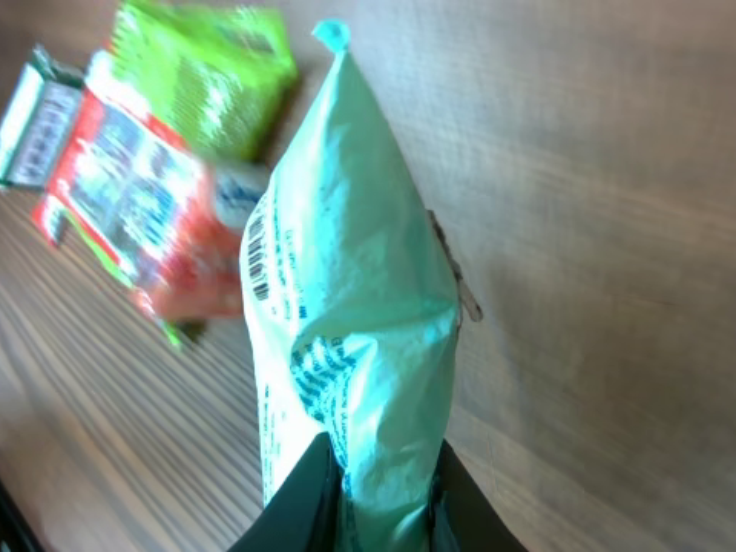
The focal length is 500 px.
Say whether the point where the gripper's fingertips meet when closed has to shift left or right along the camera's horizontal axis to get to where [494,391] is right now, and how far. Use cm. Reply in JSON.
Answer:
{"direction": "right", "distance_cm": 4.3}

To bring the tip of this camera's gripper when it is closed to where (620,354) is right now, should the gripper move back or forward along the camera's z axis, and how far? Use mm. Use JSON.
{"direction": "forward", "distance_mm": 61}

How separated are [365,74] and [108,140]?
17.6cm

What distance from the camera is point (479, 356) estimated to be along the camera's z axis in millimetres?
183

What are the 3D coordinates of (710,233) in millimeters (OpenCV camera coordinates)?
(101, -12, 143)

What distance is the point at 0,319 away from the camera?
1.405 feet

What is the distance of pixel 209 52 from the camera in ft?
0.796

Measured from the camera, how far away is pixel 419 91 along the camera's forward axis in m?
0.201

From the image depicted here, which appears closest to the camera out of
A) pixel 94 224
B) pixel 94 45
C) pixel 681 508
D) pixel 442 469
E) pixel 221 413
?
pixel 442 469

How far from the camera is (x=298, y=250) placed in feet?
0.270

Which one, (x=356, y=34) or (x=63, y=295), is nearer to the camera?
(x=356, y=34)

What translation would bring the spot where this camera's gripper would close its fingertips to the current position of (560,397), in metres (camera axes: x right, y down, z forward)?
(0.062, 0.007, 0.071)

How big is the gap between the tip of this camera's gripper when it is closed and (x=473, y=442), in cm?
9.9

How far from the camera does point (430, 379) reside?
78 millimetres

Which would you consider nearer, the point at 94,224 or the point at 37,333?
the point at 94,224

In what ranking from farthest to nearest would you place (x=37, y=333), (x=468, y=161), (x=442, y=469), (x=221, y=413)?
(x=37, y=333)
(x=221, y=413)
(x=468, y=161)
(x=442, y=469)

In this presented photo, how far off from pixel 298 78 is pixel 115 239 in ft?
0.441

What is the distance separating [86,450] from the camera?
34.2 centimetres

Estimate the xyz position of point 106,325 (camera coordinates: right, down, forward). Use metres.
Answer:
(-0.171, 0.033, 0.331)

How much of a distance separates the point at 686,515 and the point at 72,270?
1.246ft

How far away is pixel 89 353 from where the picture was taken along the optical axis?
1.124ft

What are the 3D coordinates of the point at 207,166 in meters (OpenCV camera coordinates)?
(-0.063, -0.044, 0.199)

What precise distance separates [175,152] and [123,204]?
1.80 inches

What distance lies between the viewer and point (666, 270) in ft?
0.489

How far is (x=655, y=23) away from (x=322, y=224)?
142 mm

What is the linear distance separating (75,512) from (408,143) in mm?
341

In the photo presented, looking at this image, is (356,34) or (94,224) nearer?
(356,34)
